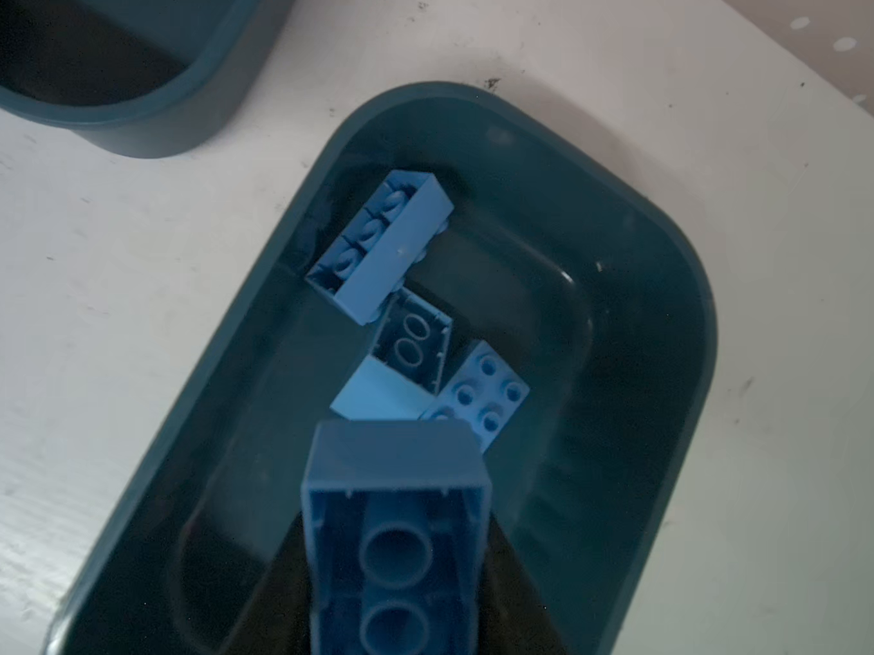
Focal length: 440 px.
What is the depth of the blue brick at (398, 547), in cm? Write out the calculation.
True span ≈ 3.0 cm
Endpoints: (306, 547), (484, 547)
Apparent span = 484 - 306 = 178 px
Depth = focal length · true span / apparent span = 440 · 3.0 / 178 = 7.4 cm
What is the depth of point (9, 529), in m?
0.176
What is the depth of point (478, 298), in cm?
21.5
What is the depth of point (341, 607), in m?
0.072
